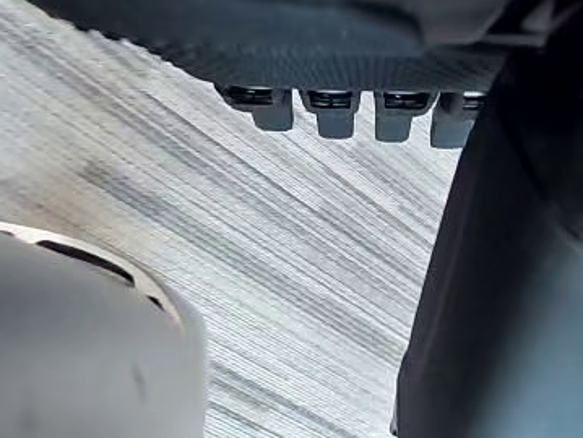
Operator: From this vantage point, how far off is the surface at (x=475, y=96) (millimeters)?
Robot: 76 mm.
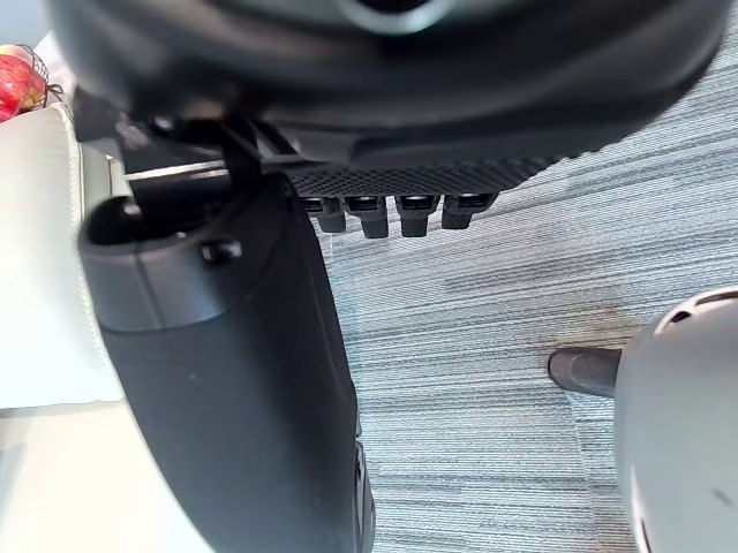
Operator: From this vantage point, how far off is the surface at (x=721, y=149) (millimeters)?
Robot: 525 mm.
